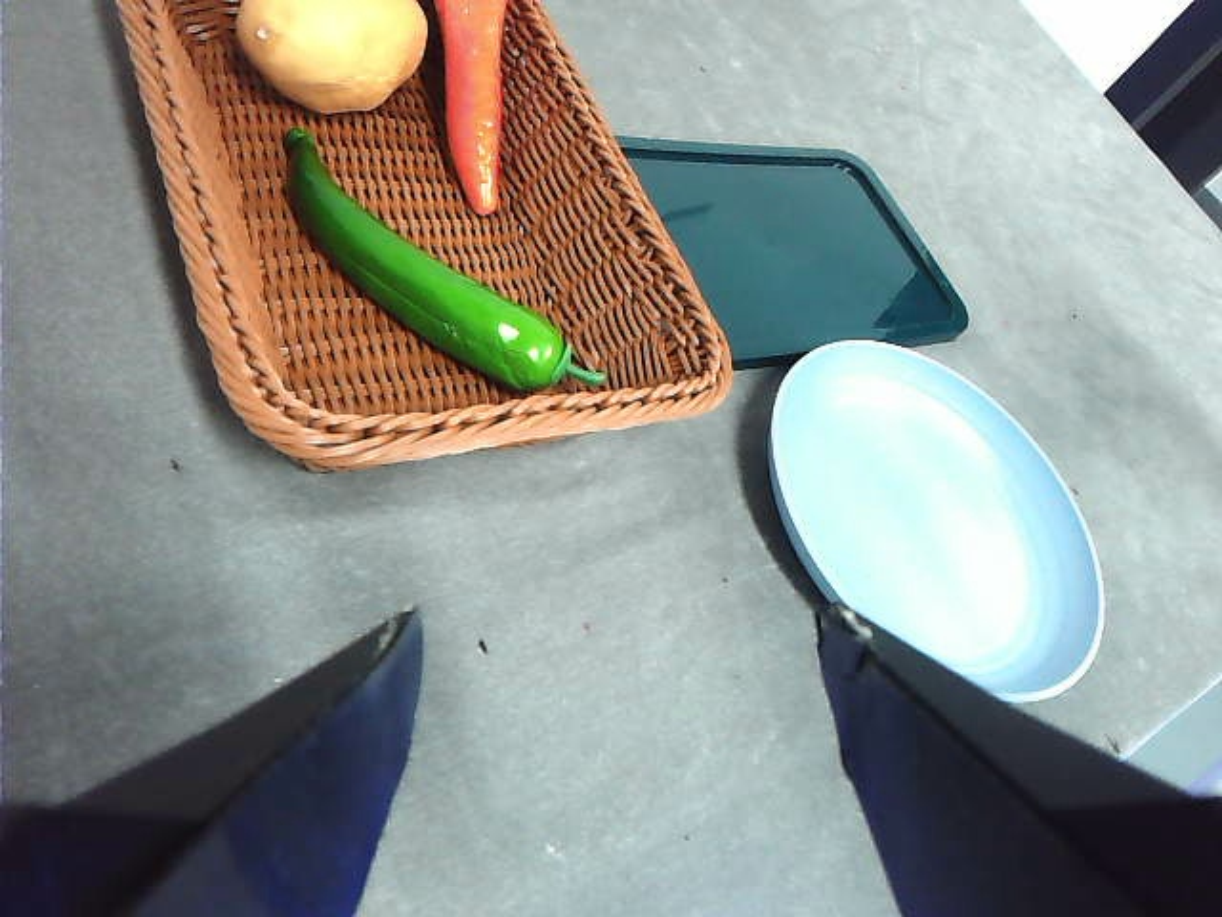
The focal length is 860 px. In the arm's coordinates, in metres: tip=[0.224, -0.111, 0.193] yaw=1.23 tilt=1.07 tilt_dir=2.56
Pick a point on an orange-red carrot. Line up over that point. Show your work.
Orange-red carrot: at (474, 98)
Spot straight below the gripper: (388, 913)
Offset right in the picture ≈ -0.025 m, ignoring height (the point only appears right of the landing spot because of the viewpoint)
Offset up in the picture ≈ 0.327 m
Picture right, in the arm's axes = (cos(yaw), sin(yaw)) = (cos(1.23), sin(1.23)) = (0.334, 0.942)
Picture up, in the arm's axes = (-sin(yaw), cos(yaw)) = (-0.942, 0.334)
Move = offset right · picture right + offset up · picture up = -0.025 · (0.334, 0.942) + 0.327 · (-0.942, 0.334) = (-0.316, 0.086) m
New position = tip + move = (0.224, -0.111) + (-0.316, 0.086) = (-0.092, -0.025) m
Distance to move = √((-0.316)² + 0.086²) = 0.327 m
Lined up before moving (within 0.02 m)? 0.327 ≥ 0.02, so no
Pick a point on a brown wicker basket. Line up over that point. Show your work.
Brown wicker basket: at (631, 287)
Spot straight below the gripper: (388, 913)
Offset right in the picture ≈ 0.056 m
Offset up in the picture ≈ 0.242 m
Picture right, in the arm's axes = (cos(yaw), sin(yaw)) = (cos(1.23), sin(1.23)) = (0.334, 0.942)
Picture up, in the arm's axes = (-sin(yaw), cos(yaw)) = (-0.942, 0.334)
Move = offset right · picture right + offset up · picture up = 0.056 · (0.334, 0.942) + 0.242 · (-0.942, 0.334) = (-0.209, 0.134) m
New position = tip + move = (0.224, -0.111) + (-0.209, 0.134) = (0.015, 0.023) m
Distance to move = √((-0.209)² + 0.134²) = 0.248 m
Lined up before moving (within 0.02 m)? 0.248 ≥ 0.02, so no
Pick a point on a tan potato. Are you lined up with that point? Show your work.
Tan potato: at (335, 42)
Spot straight below the gripper: (388, 913)
Offset right in the picture ≈ -0.085 m
Offset up in the picture ≈ 0.305 m
Picture right, in the arm's axes = (cos(yaw), sin(yaw)) = (cos(1.23), sin(1.23)) = (0.334, 0.942)
Picture up, in the arm's axes = (-sin(yaw), cos(yaw)) = (-0.942, 0.334)
Move = offset right · picture right + offset up · picture up = -0.085 · (0.334, 0.942) + 0.305 · (-0.942, 0.334) = (-0.316, 0.022) m
New position = tip + move = (0.224, -0.111) + (-0.316, 0.022) = (-0.092, -0.089) m
Distance to move = √((-0.316)² + 0.022²) = 0.317 m
Lined up (within 0.02 m)? 0.317 ≥ 0.02, so no
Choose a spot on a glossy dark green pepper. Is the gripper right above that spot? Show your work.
Glossy dark green pepper: at (422, 291)
Spot straight below the gripper: (388, 913)
Offset right in the picture ≈ -0.030 m, ignoring height (the point only appears right of the landing spot because of the viewpoint)
Offset up in the picture ≈ 0.207 m
Picture right, in the arm's axes = (cos(yaw), sin(yaw)) = (cos(1.23), sin(1.23)) = (0.334, 0.942)
Picture up, in the arm's axes = (-sin(yaw), cos(yaw)) = (-0.942, 0.334)
Move = offset right · picture right + offset up · picture up = -0.030 · (0.334, 0.942) + 0.207 · (-0.942, 0.334) = (-0.205, 0.041) m
New position = tip + move = (0.224, -0.111) + (-0.205, 0.041) = (0.019, -0.070) m
Distance to move = √((-0.205)² + 0.041²) = 0.209 m
Lined up (within 0.02 m)? 0.209 ≥ 0.02, so no
